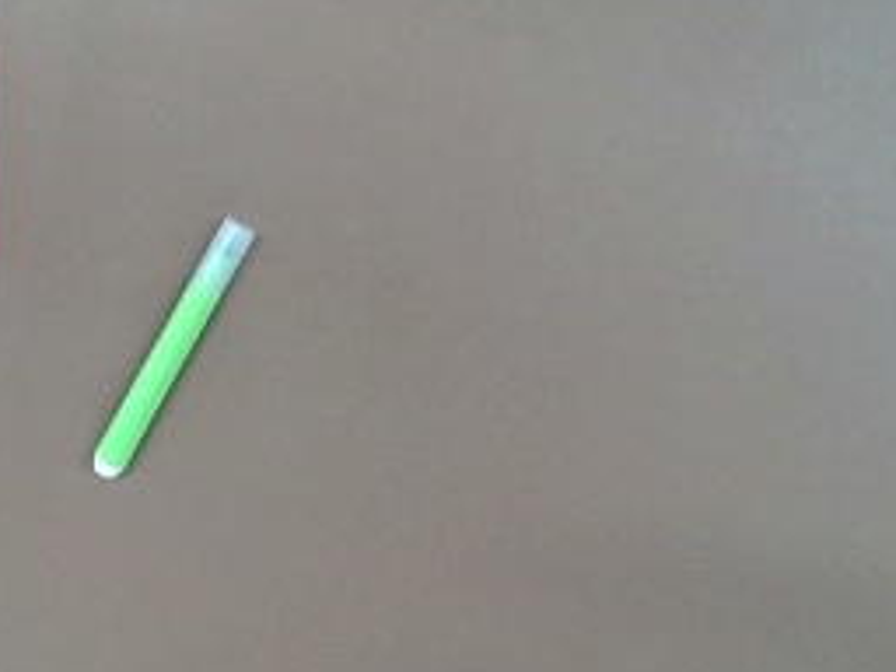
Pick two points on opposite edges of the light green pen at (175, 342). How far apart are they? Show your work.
Physical size ≈ 13.3 cm
Edge pixels: (102, 475), (241, 224)
Size in pixels = √((241 - 102)² + (475 - 224)²) = 287 px
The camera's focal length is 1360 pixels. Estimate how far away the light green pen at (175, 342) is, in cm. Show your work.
Distance = focal length · physical size / size in pixels = 1360 · 13.3 / 287 = 63.0 cm
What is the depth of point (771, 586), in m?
0.64
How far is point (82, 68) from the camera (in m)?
0.61
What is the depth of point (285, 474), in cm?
63.5
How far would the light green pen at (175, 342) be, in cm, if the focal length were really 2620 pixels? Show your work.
Distance = focal length · physical size / size in pixels = 2620 · 13.3 / 287 = 121.4 cm
